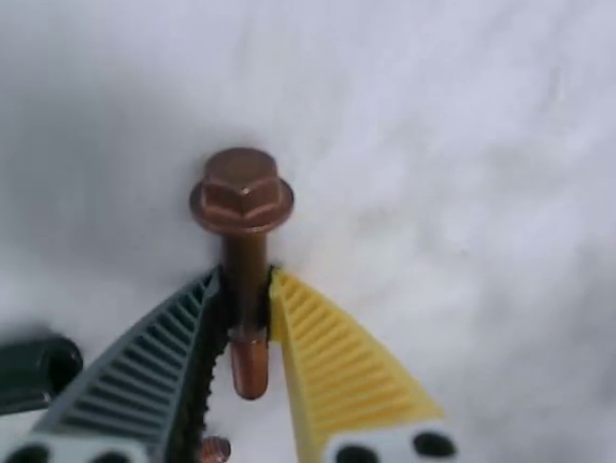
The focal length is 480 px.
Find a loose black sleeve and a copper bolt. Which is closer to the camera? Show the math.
Loose black sleeve: at (4, 377), depth ≈ 12.6 cm
Copper bolt: at (241, 206), depth ≈ 9.7 cm
Depths: 9.7 < 12.6
Closer: copper bolt
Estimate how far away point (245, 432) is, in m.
0.159
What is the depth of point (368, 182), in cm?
11.0
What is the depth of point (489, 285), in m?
0.124
